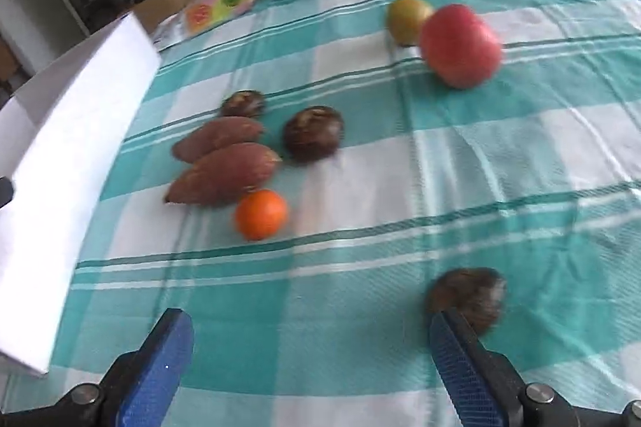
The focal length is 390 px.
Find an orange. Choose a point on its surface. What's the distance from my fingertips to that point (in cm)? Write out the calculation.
Where the fingertips would meet: pixel (313, 319), depth: about 12.9 cm
Orange: pixel (260, 214), depth: about 24.3 cm
Forward = object depth - fingertip depth = 24.3 - 12.9 = 11.4 cm
Right of the fingertips: about -3.2 cm
Down from the fingertips: about -3.4 cm
Total distance = sqrt(forward^2 + right^2 + down^2) = sqrt(11.4^2 + (-3.2)^2 + (-3.4)^2) = 12.3 cm
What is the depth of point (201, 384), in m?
0.20
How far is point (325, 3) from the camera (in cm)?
48.2
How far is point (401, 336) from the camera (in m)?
0.18
